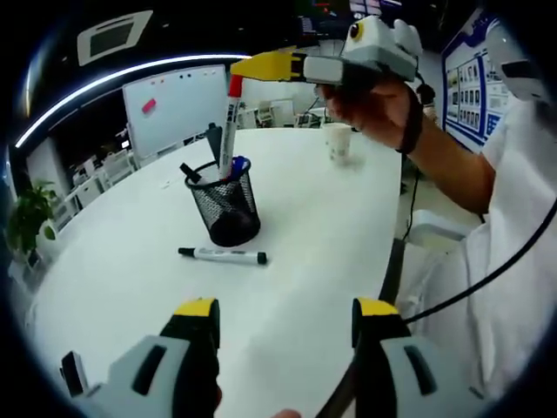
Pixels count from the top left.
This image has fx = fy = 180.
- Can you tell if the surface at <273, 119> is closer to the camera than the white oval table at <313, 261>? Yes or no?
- No
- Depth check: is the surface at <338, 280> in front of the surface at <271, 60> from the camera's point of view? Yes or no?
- No
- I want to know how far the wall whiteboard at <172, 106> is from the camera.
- The depth is 995 mm.
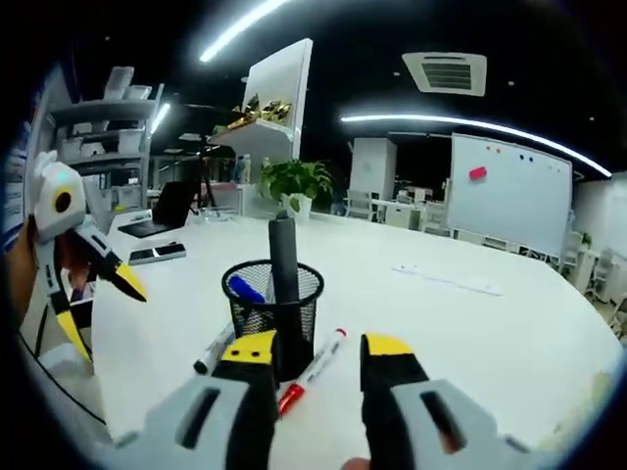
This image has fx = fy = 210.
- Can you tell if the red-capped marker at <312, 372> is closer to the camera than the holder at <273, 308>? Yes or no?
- No
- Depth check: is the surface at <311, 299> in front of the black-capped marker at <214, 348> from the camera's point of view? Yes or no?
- Yes
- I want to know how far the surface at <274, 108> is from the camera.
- The depth is 1047 mm.
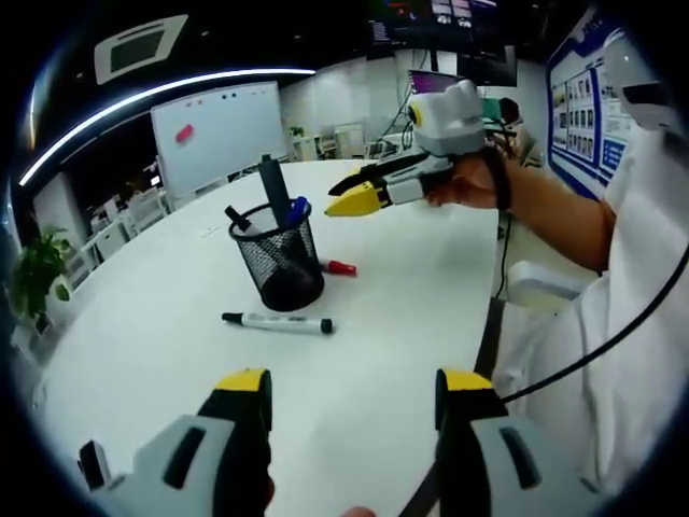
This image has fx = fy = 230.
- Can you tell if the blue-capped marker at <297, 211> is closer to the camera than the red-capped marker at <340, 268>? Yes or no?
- Yes
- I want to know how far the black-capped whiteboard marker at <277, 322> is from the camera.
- The depth is 211 mm.
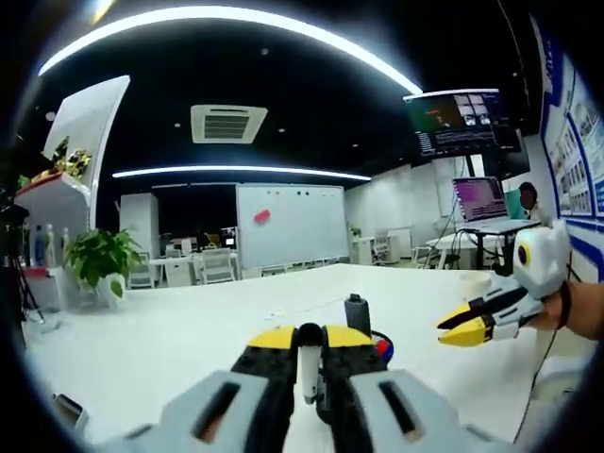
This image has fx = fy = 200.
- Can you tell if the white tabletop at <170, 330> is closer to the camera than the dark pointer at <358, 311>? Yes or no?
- No
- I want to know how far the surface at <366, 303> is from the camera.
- The depth is 169 mm.
